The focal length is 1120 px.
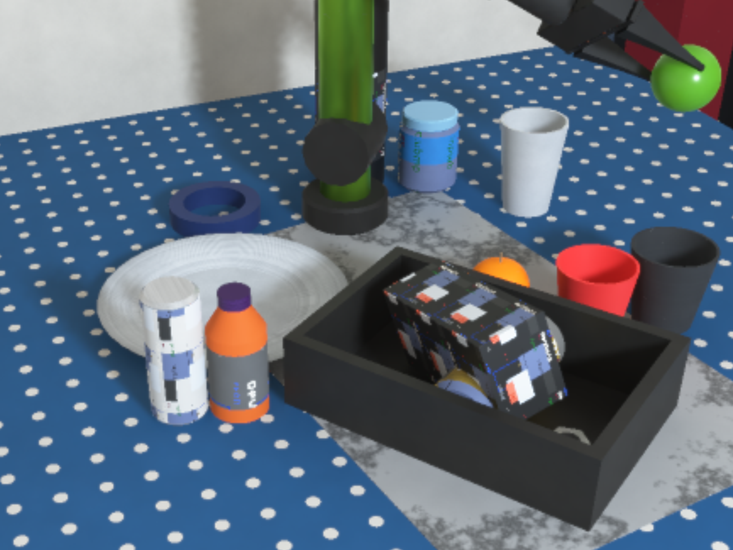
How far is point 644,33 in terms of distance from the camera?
111.3cm

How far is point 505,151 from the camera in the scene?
52.73 inches

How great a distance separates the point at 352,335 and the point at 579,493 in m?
0.292

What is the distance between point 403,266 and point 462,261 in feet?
0.494

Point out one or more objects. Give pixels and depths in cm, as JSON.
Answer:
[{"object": "bottle", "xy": [237, 357], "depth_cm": 98.3}, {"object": "ball", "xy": [686, 82], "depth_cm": 115.1}, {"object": "cup", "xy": [671, 285], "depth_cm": 111.8}]

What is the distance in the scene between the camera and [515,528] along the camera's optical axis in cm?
91.4

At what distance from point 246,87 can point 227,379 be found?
31.05 inches

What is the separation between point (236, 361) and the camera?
98.5 centimetres

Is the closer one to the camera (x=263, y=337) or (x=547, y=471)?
(x=547, y=471)

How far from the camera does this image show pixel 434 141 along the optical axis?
1377 mm

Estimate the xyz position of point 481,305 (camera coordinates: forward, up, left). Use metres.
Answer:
(0.979, -0.027, -0.098)

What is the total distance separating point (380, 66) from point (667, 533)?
2.187 feet

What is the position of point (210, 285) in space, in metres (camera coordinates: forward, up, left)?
(1.218, -0.011, 0.171)

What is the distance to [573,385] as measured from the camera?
1078 millimetres

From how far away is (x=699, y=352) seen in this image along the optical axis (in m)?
1.134

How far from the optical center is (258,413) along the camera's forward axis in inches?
40.33
